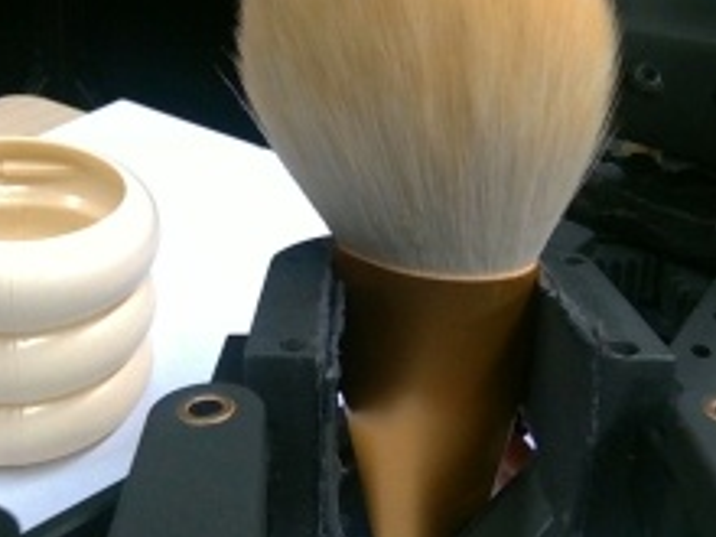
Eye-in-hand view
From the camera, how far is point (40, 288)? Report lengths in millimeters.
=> 227 mm
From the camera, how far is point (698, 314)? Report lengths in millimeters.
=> 125 mm
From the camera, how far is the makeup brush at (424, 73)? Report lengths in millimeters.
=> 65 mm
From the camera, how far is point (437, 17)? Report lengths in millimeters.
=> 63 mm
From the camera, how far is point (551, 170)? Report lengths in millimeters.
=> 72 mm
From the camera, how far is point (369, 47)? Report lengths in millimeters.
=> 65 mm
